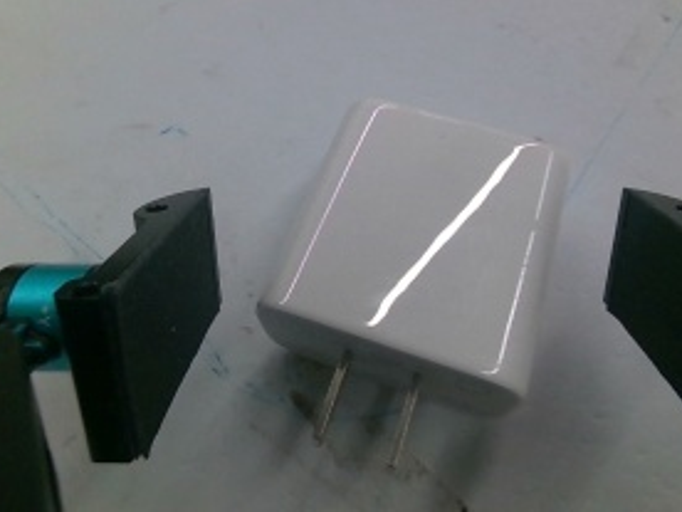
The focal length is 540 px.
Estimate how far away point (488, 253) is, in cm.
9.8
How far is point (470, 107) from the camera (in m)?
0.143
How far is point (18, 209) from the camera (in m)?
0.126
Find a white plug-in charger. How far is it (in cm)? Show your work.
Pixel: (404, 295)
Opposite edges: (286, 257), (540, 320)
Size in the image = √((540 - 286)² + (320 - 257)²) = 262 px
True size ≈ 4.6 cm
Distance = focal length × true size / size in the image = 540 × 4.6 / 262 = 9.5 cm
